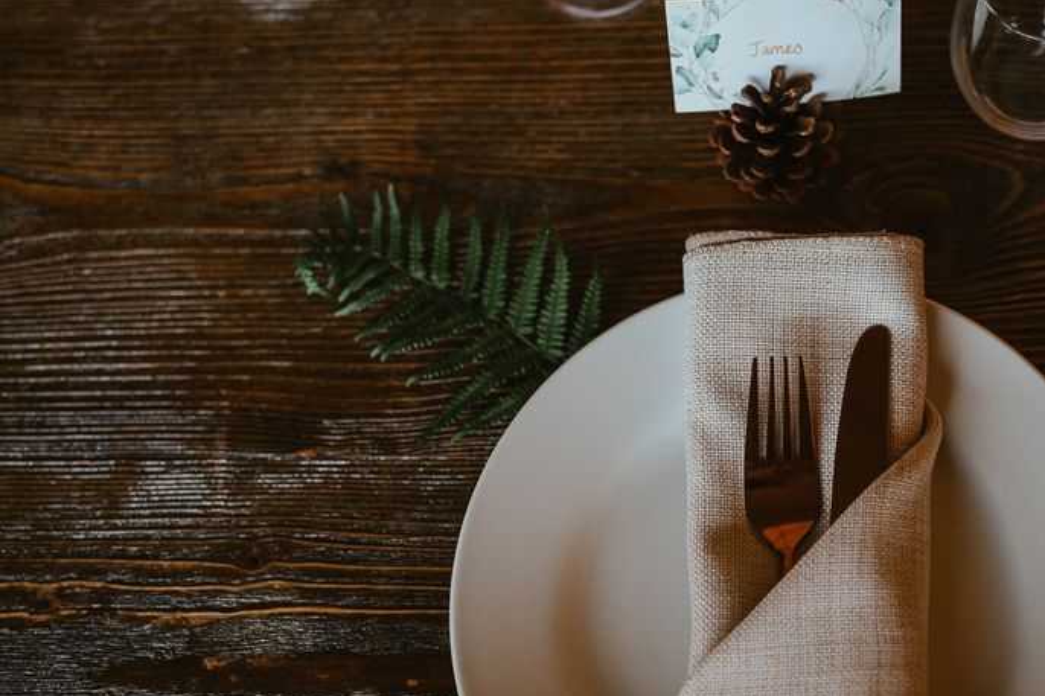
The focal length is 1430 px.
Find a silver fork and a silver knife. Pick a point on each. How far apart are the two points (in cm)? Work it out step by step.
Silver fork: pixel (780, 466), depth ≈ 54.7 cm
Silver knife: pixel (862, 421), depth ≈ 54.5 cm
Difference in the image plane ≈ 3.6 cm
Depth difference = 54.7 - 54.5 = 0.2 cm
Distance = √(difference in the image plane² + depth difference²) = √(3.6² + 0.2²) = 3.6 cm
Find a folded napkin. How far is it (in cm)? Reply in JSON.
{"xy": [815, 629], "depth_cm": 51.2}
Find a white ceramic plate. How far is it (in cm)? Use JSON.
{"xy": [628, 614], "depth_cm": 57.8}
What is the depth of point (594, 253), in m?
0.650
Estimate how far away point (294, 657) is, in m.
0.617
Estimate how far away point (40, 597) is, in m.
0.639
